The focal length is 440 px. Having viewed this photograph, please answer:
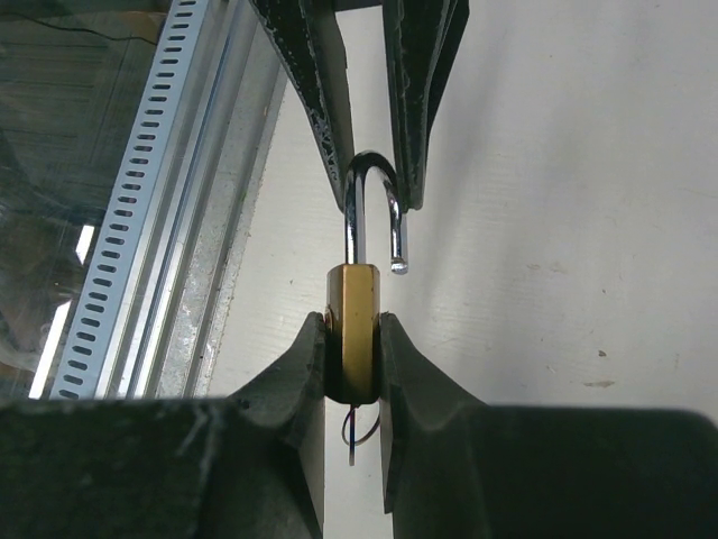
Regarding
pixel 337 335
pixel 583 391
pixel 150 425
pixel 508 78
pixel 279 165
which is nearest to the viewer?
pixel 150 425

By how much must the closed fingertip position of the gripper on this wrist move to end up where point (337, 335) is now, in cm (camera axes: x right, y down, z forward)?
(-0.5, 0.0, -2.4)

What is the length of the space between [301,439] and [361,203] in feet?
0.30

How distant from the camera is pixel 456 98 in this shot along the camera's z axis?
289 mm

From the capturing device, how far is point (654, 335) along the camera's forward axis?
236 mm

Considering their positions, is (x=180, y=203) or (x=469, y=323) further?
(x=180, y=203)

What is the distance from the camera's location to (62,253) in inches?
13.70

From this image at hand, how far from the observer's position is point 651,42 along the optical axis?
266mm

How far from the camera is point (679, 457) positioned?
32 mm

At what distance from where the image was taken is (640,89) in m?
0.26

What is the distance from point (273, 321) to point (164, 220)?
12.1 centimetres

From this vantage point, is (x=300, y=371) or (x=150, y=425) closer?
(x=150, y=425)

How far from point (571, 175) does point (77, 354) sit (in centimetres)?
36.4

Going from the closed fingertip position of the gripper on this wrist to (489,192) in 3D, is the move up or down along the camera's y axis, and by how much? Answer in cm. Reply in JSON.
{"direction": "up", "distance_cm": 6.7}

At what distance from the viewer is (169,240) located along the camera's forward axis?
0.32 meters

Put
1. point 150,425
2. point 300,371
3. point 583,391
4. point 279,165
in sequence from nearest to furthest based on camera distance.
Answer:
point 150,425 → point 300,371 → point 583,391 → point 279,165

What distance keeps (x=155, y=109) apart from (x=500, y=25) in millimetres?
269

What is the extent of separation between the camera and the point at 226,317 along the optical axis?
30.1 cm

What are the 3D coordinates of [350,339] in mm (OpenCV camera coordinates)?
(-3, 19, 123)

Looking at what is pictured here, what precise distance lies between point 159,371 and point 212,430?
307 mm

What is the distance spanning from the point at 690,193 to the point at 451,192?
0.13m

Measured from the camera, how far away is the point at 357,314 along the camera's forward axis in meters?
0.12

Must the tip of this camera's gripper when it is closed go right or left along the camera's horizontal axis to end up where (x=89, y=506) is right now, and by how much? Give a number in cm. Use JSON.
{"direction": "left", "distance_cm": 1.7}

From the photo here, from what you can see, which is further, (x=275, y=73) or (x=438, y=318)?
(x=275, y=73)

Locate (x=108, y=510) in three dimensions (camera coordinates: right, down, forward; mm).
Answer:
(-17, 16, 30)

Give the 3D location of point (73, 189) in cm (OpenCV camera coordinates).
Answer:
(-24.0, -7.0, 36.2)

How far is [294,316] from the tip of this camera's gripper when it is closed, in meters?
0.14
